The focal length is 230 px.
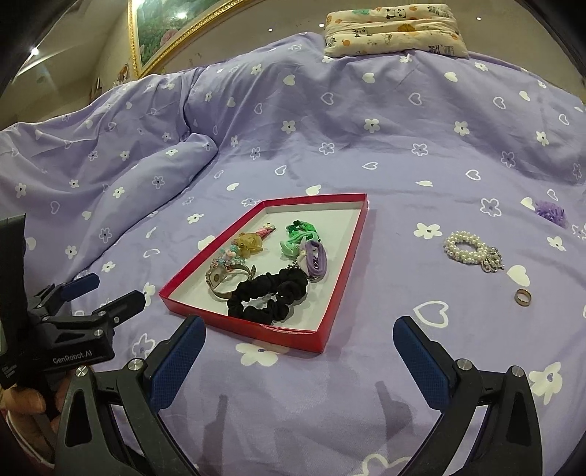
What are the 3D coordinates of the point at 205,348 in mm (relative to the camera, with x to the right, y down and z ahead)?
(-84, 88, 180)

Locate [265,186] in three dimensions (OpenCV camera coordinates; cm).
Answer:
(-8.3, -16.5, 55.4)

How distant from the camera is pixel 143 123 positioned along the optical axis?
0.674 m

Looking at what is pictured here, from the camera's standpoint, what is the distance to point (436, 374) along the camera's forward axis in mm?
64

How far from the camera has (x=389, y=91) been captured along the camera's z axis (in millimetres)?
459

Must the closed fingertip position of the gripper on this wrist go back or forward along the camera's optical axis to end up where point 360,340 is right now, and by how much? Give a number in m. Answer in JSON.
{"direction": "forward", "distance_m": 0.040}

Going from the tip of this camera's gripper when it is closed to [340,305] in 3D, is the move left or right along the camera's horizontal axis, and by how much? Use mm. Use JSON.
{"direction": "right", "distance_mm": 40}

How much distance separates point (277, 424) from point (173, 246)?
1.325ft

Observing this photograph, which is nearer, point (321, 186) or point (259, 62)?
point (321, 186)

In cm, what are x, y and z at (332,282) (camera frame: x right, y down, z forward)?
(3.8, 3.3, 24.1)

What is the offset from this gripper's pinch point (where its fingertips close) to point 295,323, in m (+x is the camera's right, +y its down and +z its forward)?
(-0.004, 0.031, 0.072)

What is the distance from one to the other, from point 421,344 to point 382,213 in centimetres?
29.7

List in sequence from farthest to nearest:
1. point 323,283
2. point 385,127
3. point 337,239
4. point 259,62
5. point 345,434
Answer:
point 259,62 > point 385,127 > point 337,239 > point 323,283 > point 345,434

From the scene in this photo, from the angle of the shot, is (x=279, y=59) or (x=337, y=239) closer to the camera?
(x=337, y=239)

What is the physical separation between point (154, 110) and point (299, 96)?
680 mm

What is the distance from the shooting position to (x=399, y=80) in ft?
1.426

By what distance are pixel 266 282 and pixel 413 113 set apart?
0.564m

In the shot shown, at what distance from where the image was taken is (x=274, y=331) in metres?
0.166

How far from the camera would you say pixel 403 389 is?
4.79 inches

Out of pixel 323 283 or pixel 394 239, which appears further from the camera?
pixel 394 239

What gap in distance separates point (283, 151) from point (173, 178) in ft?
1.280

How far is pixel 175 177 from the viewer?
0.665 metres

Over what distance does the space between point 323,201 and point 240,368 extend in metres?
0.325

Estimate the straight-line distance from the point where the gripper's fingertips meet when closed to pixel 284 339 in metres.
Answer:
0.053

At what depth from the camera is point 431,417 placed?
0.097m

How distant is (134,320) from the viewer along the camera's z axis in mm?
249

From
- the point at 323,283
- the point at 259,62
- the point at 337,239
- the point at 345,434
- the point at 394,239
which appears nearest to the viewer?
the point at 345,434
